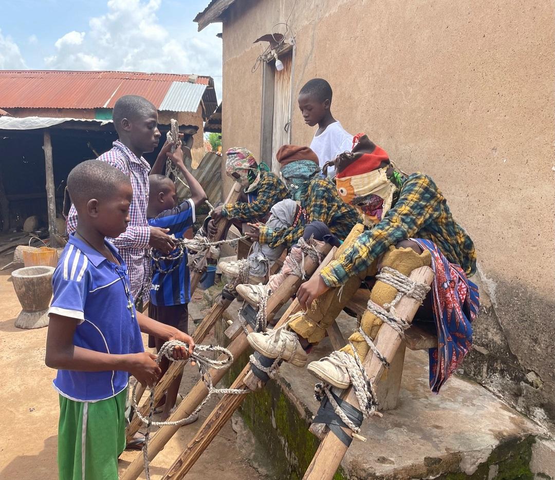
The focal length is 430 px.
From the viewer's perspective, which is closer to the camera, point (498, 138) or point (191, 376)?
point (498, 138)

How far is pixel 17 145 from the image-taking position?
36.8ft

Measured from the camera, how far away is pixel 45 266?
19.4 feet

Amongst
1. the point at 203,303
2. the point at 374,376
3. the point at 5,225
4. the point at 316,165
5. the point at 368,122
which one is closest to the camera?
the point at 374,376

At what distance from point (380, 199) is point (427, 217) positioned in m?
0.25

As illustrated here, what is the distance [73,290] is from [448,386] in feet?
7.35

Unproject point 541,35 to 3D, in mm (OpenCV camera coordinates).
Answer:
(1386, -1074, 2279)

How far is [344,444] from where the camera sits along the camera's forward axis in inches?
63.0

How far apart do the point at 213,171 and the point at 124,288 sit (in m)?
7.10

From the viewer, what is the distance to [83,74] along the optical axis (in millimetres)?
13180

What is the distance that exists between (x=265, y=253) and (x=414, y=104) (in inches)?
62.9

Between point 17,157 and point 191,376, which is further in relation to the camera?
point 17,157

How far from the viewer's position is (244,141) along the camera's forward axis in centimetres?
713

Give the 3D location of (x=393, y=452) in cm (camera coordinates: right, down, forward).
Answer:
(54, 98, 200)

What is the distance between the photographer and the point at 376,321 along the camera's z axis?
182cm

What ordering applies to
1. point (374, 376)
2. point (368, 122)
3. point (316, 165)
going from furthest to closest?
point (368, 122)
point (316, 165)
point (374, 376)

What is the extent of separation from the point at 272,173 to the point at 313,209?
2.44ft

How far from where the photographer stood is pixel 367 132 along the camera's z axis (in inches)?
155

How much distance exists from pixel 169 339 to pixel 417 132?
2.42m

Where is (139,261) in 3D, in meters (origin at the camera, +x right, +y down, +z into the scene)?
(-0.85, 0.13, 2.67)

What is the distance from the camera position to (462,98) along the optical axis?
2832 mm

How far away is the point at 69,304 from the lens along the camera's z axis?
146 centimetres

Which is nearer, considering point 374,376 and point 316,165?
point 374,376
